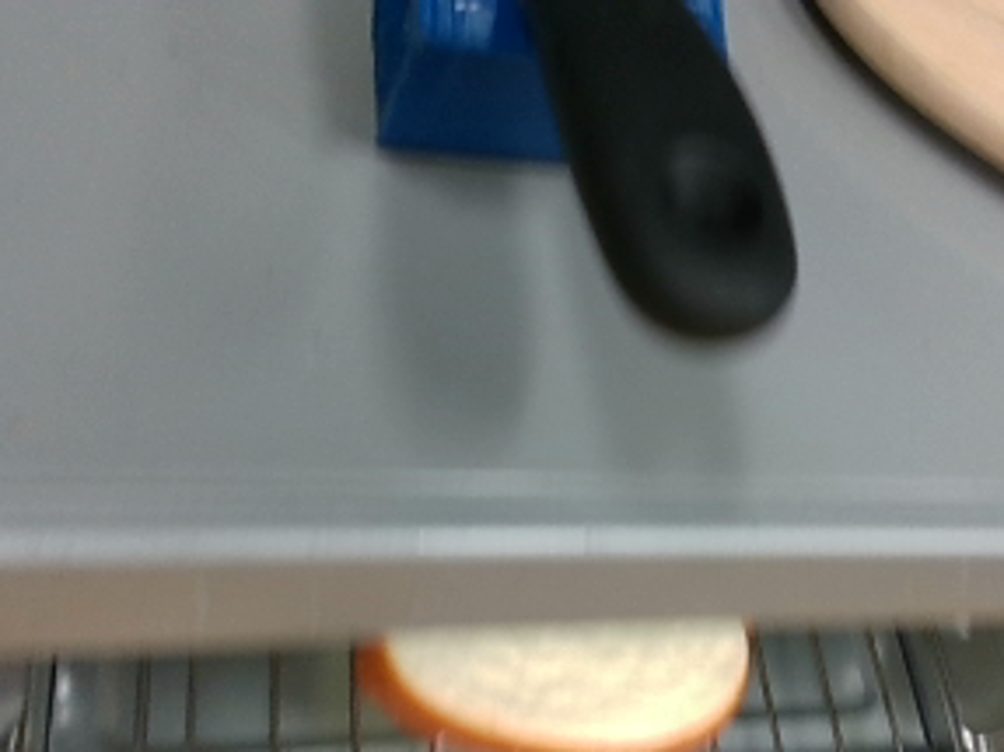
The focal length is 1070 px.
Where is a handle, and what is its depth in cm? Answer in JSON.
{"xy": [676, 183], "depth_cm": 11.7}
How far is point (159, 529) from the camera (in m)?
0.148
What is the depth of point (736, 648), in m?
0.266
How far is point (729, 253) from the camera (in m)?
0.114
